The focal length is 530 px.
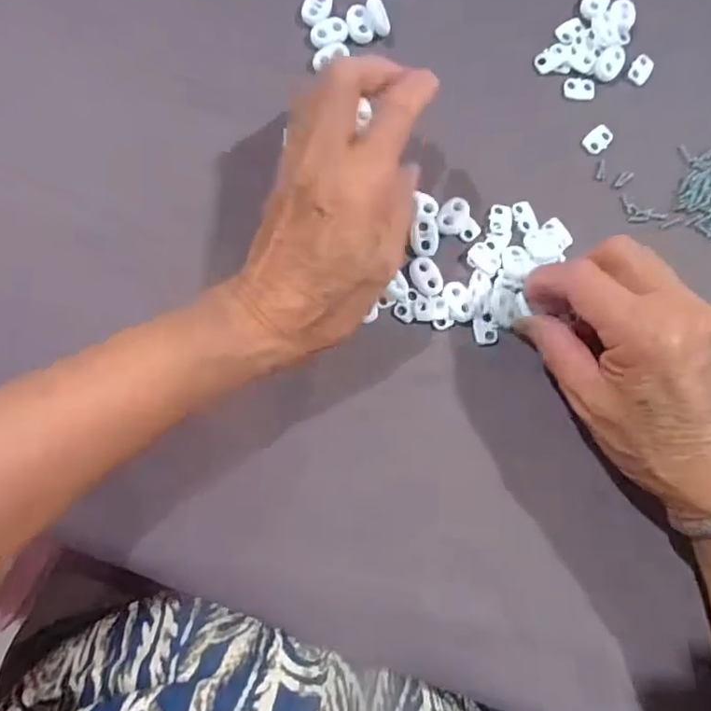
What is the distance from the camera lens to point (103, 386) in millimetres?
215

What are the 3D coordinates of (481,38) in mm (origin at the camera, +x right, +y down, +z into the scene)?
(77, -192, 319)

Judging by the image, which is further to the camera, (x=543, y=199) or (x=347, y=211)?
(x=543, y=199)

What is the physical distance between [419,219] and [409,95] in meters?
0.072

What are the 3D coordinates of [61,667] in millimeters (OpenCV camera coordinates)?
(-158, 167, 288)

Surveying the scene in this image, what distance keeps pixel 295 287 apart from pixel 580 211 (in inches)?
7.09

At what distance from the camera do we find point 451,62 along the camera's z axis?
314 mm

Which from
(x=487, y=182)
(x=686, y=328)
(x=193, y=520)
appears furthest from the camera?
(x=487, y=182)

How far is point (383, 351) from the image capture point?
1.116 feet

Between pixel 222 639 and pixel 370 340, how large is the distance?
0.608 ft

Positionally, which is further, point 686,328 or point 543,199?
point 543,199

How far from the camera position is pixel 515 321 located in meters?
0.284

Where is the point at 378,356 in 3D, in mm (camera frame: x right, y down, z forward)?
(15, 1, 340)

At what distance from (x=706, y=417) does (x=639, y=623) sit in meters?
0.144

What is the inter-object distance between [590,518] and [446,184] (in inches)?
8.02

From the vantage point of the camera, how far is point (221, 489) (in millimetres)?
272

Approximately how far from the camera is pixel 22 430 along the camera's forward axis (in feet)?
0.661

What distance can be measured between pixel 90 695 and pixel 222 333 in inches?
7.93

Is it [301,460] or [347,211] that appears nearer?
[347,211]

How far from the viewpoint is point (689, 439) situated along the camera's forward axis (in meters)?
0.223

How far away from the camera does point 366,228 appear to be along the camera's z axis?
228 mm

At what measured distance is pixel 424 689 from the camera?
0.288m

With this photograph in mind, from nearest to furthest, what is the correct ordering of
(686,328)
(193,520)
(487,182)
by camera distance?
(686,328) < (193,520) < (487,182)
